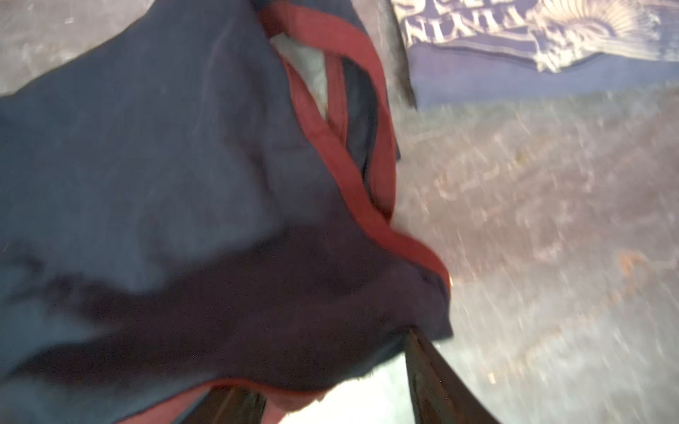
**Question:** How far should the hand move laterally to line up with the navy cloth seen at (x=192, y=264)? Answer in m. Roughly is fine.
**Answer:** 0.09 to the left

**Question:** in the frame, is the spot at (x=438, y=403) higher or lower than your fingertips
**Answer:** lower

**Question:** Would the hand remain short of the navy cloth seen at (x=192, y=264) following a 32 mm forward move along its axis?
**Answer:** yep

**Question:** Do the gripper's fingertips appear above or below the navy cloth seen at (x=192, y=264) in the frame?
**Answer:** below

